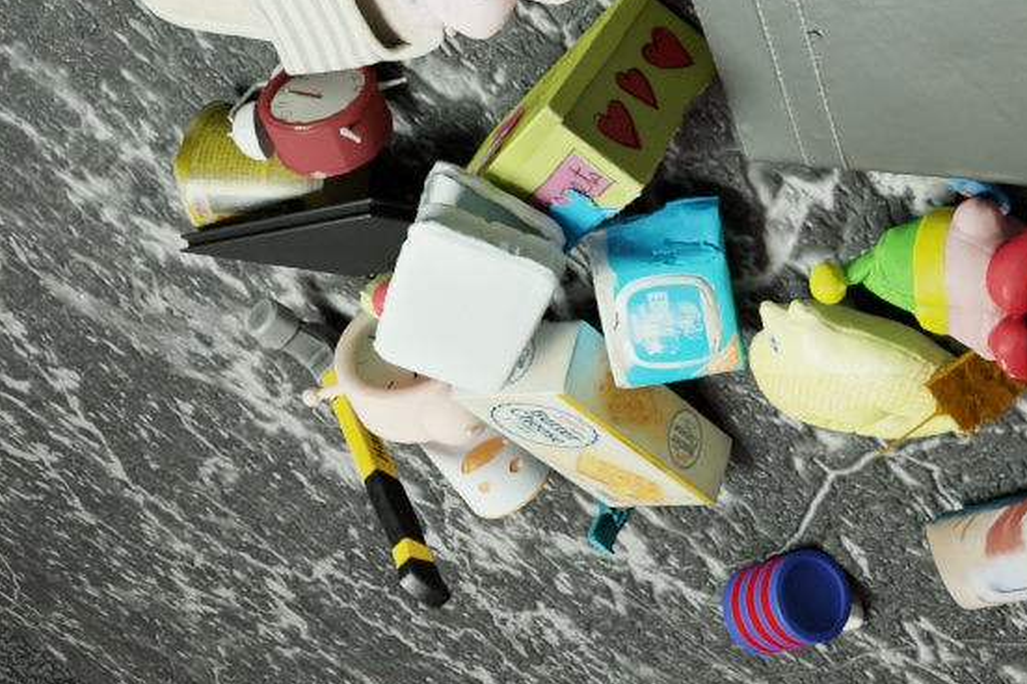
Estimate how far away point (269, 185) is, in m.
1.19
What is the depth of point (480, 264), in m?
1.02
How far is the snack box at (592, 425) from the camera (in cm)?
124.1
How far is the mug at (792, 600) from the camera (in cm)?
137.7
